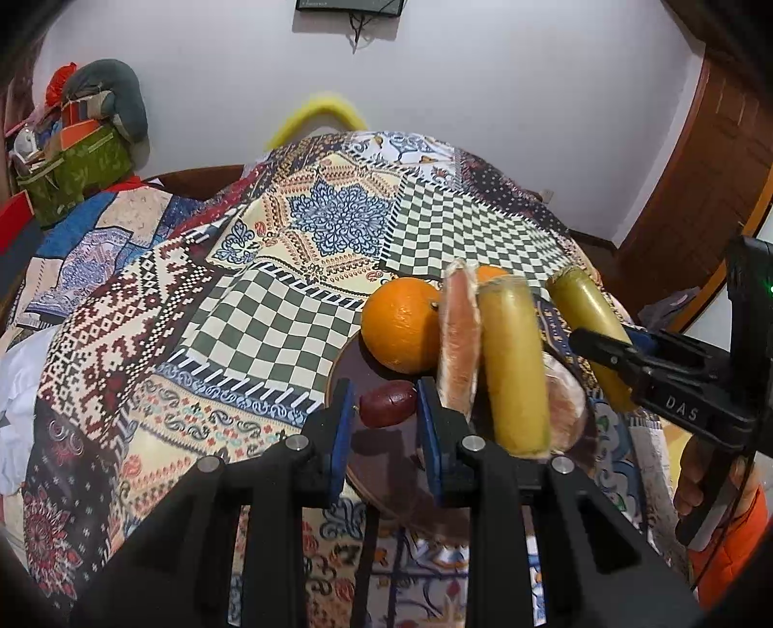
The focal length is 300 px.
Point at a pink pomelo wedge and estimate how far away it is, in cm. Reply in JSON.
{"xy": [459, 333], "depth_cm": 15.0}
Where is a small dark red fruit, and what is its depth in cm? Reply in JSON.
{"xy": [387, 404], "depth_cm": 11.4}
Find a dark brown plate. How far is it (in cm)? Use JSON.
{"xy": [386, 463], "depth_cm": 14.9}
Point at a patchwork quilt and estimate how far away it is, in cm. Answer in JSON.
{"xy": [309, 232], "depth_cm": 29.1}
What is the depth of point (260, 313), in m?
0.210
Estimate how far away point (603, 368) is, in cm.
15.8
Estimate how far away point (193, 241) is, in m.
0.238
